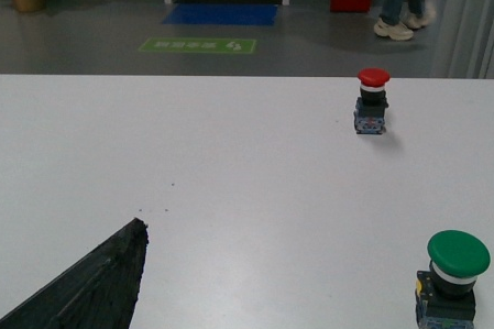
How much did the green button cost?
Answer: Can't tell from the photo
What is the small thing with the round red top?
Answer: It is a red push button standing on the white table.
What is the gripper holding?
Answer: Nothing
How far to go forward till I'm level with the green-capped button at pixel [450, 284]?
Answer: approx. 11.5cm
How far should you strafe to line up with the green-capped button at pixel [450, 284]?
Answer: right by 9.4cm
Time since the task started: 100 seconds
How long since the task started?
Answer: It has been 100 seconds since the task started.
